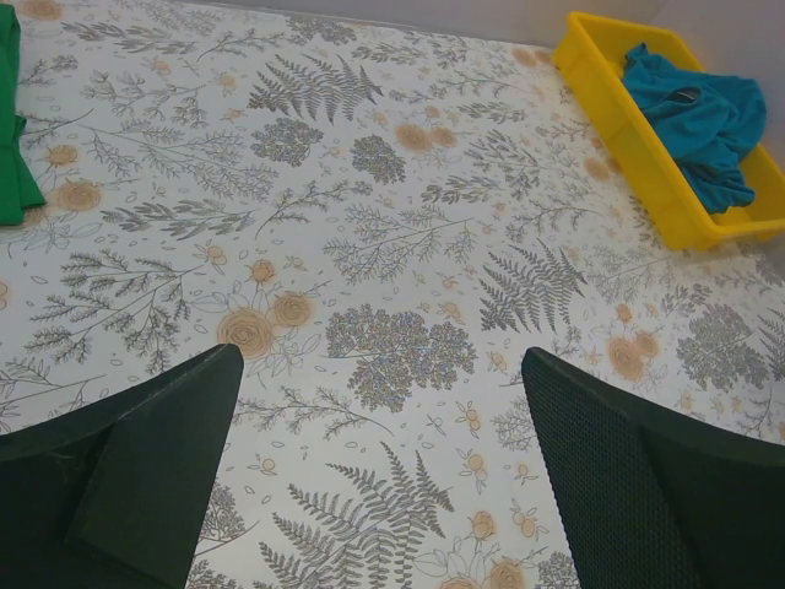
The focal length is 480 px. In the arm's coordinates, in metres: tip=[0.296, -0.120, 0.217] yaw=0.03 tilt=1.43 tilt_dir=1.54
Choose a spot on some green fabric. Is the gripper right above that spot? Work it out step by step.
Green fabric: at (20, 193)
Going straight down, the gripper lands at: (266, 475)
Error right in the image ≈ -0.193 m
Error up in the image ≈ 0.168 m
Image right, in the arm's axes = (cos(yaw), sin(yaw)) = (cos(0.03), sin(0.03)) = (1.000, 0.030)
Image up, in the arm's axes = (-sin(yaw), cos(yaw)) = (-0.030, 1.000)
Move = error right × image right + error up × image up = -0.193 × (1.000, 0.030) + 0.168 × (-0.030, 1.000) = (-0.198, 0.162) m
New position = tip + move = (0.296, -0.120) + (-0.198, 0.162) = (0.098, 0.042) m
Distance to move = √((-0.198)² + 0.162²) = 0.256 m
Lined up (within 0.02 m)? 0.256 ≥ 0.02, so no
